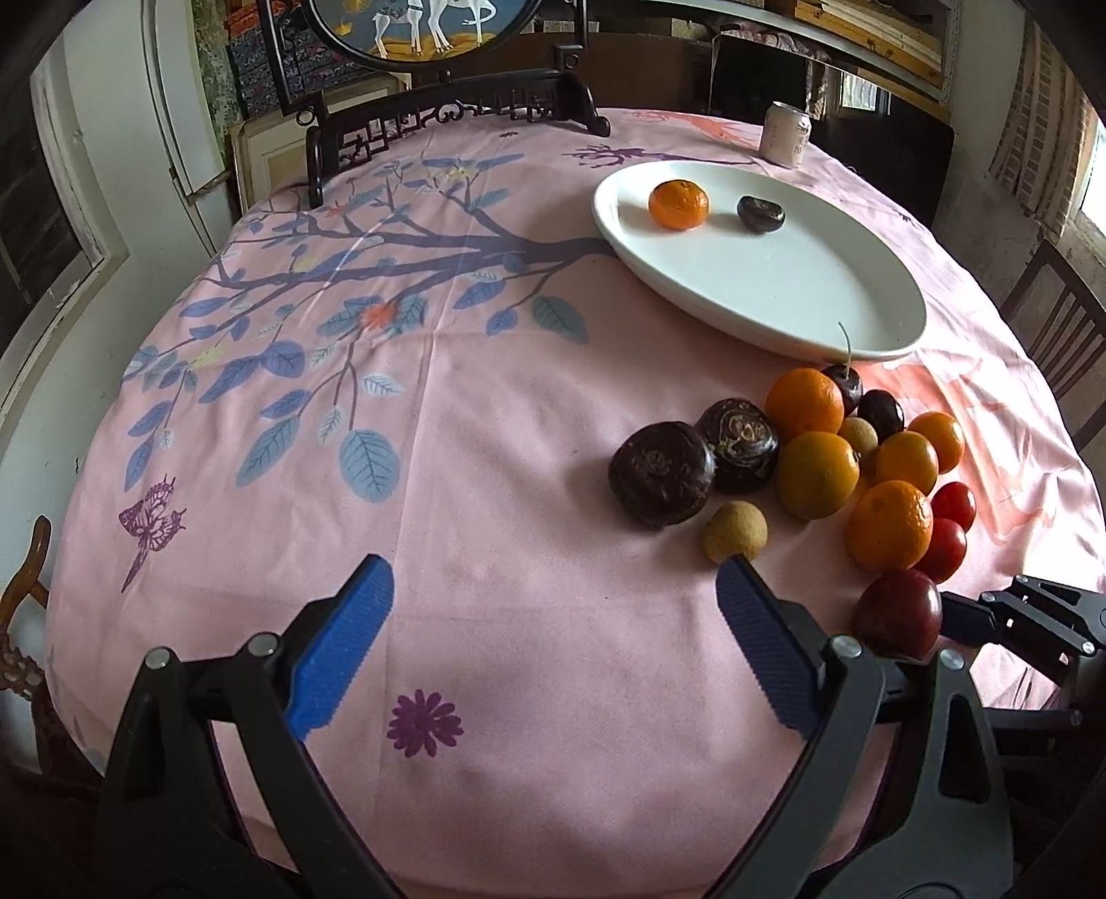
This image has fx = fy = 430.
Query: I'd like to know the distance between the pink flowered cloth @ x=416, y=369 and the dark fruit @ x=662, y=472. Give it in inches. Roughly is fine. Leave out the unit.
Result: 5
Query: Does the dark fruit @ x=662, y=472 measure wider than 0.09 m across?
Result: no
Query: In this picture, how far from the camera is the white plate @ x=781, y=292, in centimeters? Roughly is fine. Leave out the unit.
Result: 24
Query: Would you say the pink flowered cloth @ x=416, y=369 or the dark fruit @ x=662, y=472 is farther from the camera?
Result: pink flowered cloth
